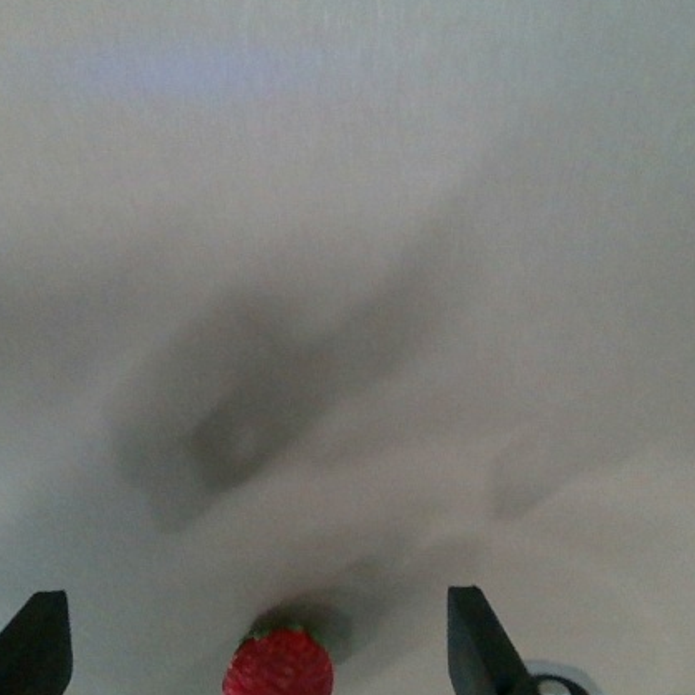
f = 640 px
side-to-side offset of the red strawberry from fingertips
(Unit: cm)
right 0.4
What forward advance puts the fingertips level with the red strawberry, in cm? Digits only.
1.5
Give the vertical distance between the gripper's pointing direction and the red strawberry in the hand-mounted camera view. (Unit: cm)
down 3.3
